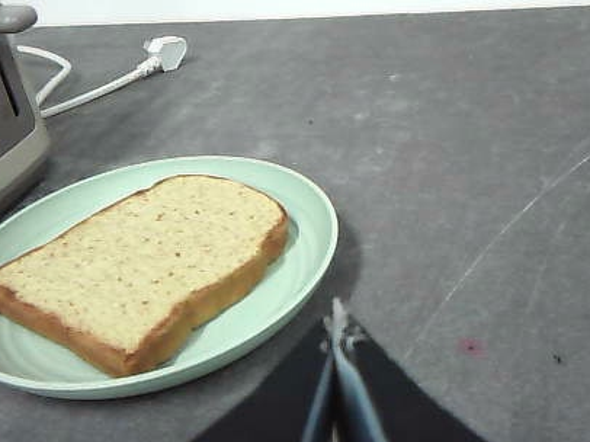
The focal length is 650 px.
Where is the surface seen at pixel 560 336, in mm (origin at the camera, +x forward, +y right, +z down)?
(294, 121, 53)

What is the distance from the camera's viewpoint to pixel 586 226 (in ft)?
1.18

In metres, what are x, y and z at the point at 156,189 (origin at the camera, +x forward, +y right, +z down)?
(0.407, -0.085, -0.019)

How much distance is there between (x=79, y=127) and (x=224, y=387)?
1.164ft

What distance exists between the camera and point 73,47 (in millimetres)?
777

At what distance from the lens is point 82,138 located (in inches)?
21.71

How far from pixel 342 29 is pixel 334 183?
346 mm

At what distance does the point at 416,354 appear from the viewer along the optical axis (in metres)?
0.30

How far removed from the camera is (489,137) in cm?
46.7

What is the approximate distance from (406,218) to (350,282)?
0.222ft

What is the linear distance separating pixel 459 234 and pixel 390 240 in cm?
4.0

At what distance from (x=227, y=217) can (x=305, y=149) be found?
0.13m

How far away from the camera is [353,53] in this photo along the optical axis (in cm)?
65.9

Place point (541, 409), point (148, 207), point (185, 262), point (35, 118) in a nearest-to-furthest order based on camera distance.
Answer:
1. point (541, 409)
2. point (185, 262)
3. point (148, 207)
4. point (35, 118)

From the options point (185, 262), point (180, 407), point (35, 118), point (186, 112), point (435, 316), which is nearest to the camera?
point (180, 407)

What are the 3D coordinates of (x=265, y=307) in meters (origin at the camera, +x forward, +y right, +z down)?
(0.332, -0.015, 0.044)

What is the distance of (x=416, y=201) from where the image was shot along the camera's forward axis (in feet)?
1.33

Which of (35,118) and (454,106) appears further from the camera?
(454,106)

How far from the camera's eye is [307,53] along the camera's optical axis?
67.5 centimetres

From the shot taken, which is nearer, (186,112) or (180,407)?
(180,407)

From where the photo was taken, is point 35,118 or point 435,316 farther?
point 35,118

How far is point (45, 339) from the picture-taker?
0.33 metres

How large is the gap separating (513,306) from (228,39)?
0.52 meters
